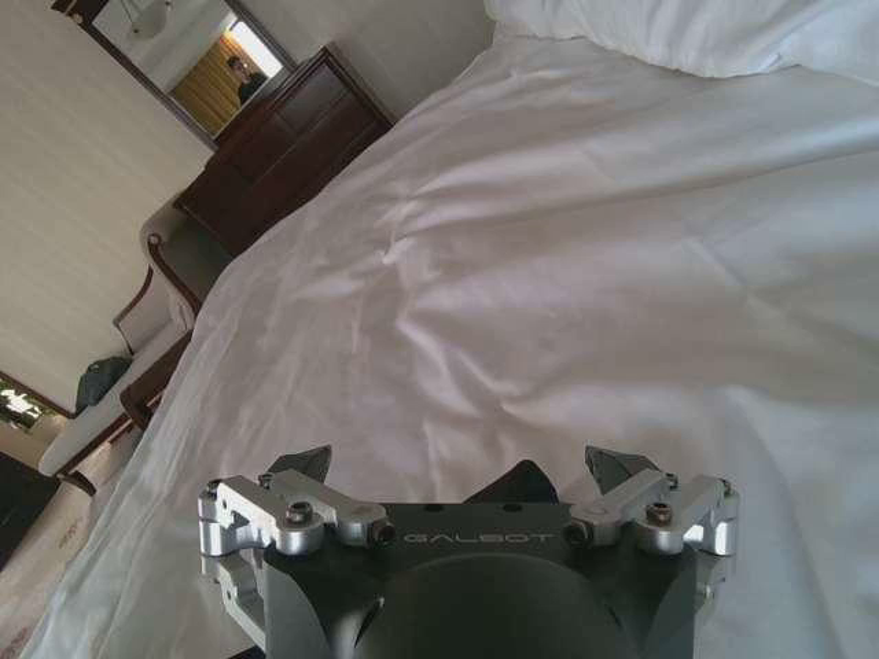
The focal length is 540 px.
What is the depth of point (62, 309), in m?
3.618
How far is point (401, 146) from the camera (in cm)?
112.2
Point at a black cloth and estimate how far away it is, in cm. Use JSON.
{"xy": [249, 88], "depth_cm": 301.8}
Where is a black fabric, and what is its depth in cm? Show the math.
Pixel: (102, 374)
Edge pixels: (76, 406), (116, 357)
Size in the image = sqrt((116 - 76)^2 + (406 - 357)^2) = 63 px
Physical size: about 41.8 cm
Distance = focal length * physical size / size in the image = 540 * 41.8 / 63 = 358.3 cm
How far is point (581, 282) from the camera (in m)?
0.401
